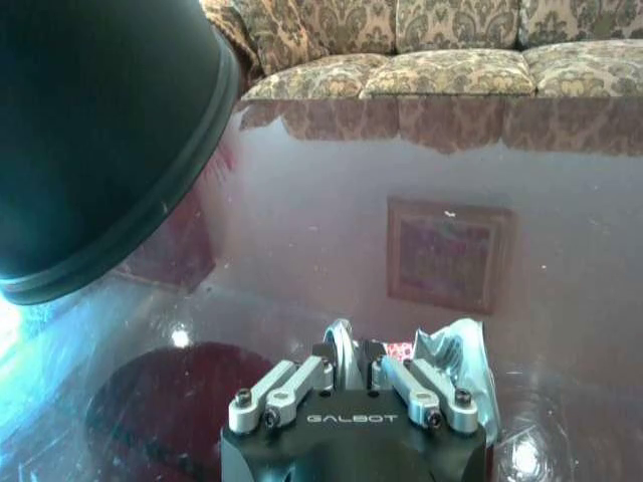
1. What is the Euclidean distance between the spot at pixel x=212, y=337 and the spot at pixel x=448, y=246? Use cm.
About 28 centimeters.
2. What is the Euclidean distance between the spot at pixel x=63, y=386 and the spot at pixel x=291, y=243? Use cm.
About 26 centimeters.
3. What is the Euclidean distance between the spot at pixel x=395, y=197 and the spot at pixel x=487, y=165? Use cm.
About 18 centimeters.
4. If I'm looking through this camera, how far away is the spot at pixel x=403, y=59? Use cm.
About 145 centimeters.
